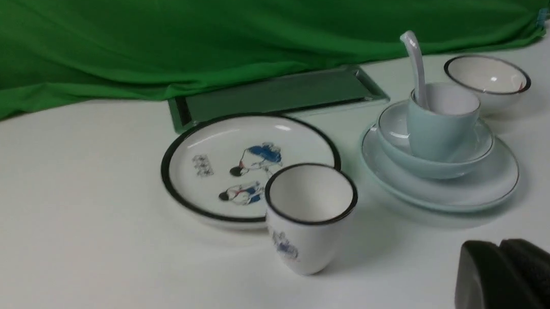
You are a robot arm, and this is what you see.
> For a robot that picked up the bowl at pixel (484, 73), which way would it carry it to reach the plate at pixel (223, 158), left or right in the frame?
left
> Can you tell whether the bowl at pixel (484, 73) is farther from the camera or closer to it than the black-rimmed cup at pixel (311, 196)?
farther
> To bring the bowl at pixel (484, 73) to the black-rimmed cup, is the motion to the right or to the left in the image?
left
